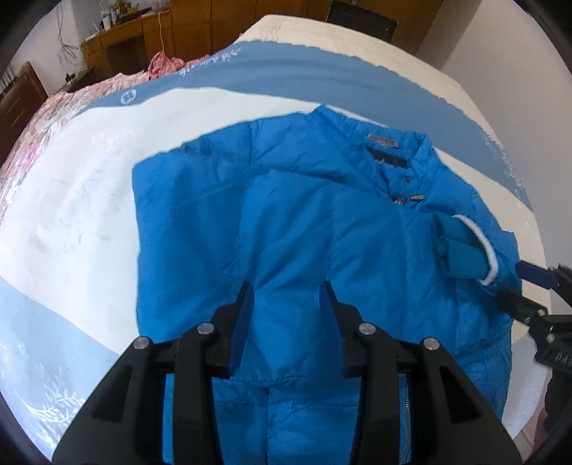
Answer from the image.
(1) depth from camera for the bright blue puffer jacket at (x=304, y=222)
Report lengths in cm. Number only.
Solution: 15
(2) What's the spatial distance between the bright blue puffer jacket at (x=304, y=222) and pixel (x=378, y=120)? Report lengths in cm. Number only.
Solution: 26
(3) How much farther into the scene does pixel (x=344, y=150) lie than pixel (x=229, y=299)? Report lengths in cm. Number only.
Solution: 9
(4) For this image, determine the depth of pixel (x=346, y=220). Report lengths in cm. Number only.
Solution: 15
(5) distance camera pixel (x=123, y=220)
Report lengths in cm. Number only.
Solution: 17
(6) How far from the camera would you say pixel (x=239, y=339) is? Report lengths in cm. Number only.
Solution: 8
(7) Which is nearer to us in this shot, pixel (x=247, y=203) or pixel (x=378, y=120)?
Solution: pixel (x=247, y=203)
(8) Estimate the real-world distance between pixel (x=247, y=203) and pixel (x=344, y=150). Report lengths in cm. Number only.
Solution: 12
